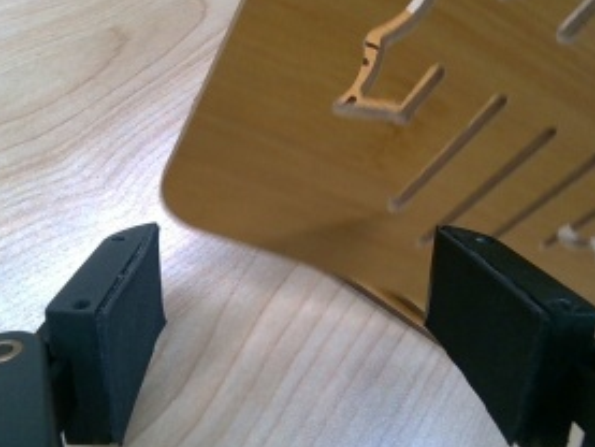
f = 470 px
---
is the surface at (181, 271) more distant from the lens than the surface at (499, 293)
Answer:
yes
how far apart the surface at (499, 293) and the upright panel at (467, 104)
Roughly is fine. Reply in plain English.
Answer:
Straight-line distance, the surface at (499, 293) to the upright panel at (467, 104): 0.03 metres.
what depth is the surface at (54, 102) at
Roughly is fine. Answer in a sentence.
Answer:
The picture puts the surface at (54, 102) at a depth of 0.14 metres.
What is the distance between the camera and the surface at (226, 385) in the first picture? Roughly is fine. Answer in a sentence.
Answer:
The picture puts the surface at (226, 385) in the first picture at a depth of 0.13 metres.
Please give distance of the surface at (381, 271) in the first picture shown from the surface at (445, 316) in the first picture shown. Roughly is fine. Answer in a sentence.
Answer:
The vector from the surface at (381, 271) in the first picture shown to the surface at (445, 316) in the first picture shown has a length of 0.04 metres.
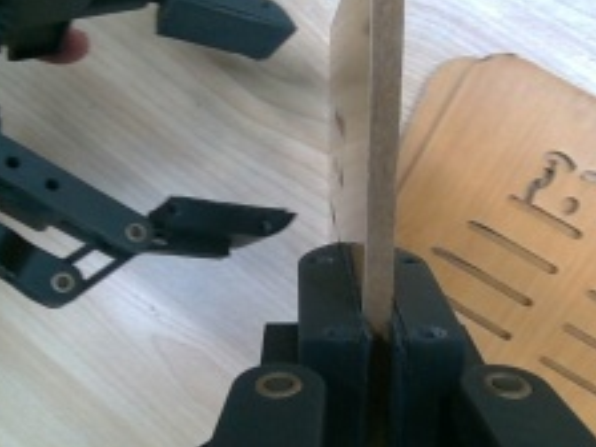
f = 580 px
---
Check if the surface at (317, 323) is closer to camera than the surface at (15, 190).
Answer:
yes
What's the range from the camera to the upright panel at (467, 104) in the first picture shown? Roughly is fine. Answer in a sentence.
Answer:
In camera coordinates, the upright panel at (467, 104) in the first picture shown has a depth of 0.08 metres.
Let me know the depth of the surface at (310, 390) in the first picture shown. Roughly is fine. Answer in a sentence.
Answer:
Along the camera's viewing axis, the surface at (310, 390) in the first picture shown is 0.14 metres out.
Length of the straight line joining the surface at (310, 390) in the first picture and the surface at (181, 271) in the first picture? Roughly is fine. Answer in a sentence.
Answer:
The distance of the surface at (310, 390) in the first picture from the surface at (181, 271) in the first picture is about 0.05 metres.
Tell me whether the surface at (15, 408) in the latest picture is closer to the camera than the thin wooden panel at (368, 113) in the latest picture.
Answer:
no
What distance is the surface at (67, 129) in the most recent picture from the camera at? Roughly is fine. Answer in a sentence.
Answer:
The surface at (67, 129) in the most recent picture has a depth from the camera of 0.26 metres.
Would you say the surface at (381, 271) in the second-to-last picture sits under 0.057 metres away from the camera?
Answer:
no
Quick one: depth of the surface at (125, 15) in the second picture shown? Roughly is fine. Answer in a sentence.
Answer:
Relative to the camera, the surface at (125, 15) in the second picture shown sits at a depth of 0.25 metres.
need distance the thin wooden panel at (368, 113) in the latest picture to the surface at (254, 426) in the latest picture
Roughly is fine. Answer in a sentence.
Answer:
The real-world distance between the thin wooden panel at (368, 113) in the latest picture and the surface at (254, 426) in the latest picture is approximately 0.04 metres.
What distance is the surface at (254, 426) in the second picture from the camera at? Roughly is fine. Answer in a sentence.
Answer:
The distance between the lens and the surface at (254, 426) in the second picture is 0.06 metres.
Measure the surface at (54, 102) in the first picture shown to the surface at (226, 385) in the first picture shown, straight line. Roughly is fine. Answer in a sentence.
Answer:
The straight-line distance between the surface at (54, 102) in the first picture shown and the surface at (226, 385) in the first picture shown is 0.10 metres.
